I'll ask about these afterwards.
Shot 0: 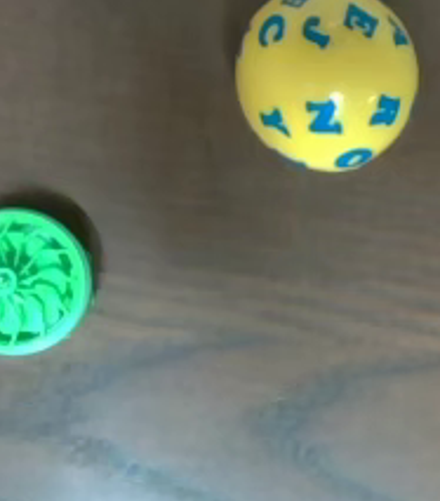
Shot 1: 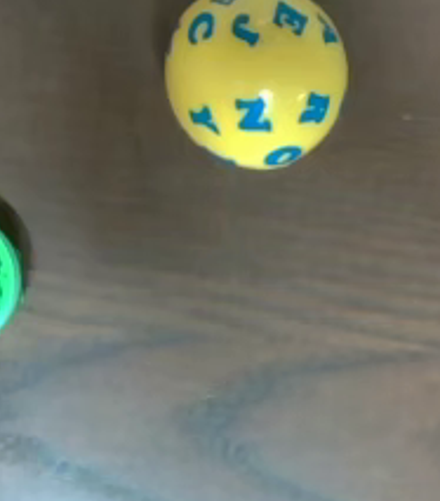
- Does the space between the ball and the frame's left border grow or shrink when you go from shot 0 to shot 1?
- shrink
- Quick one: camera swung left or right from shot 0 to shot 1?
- right
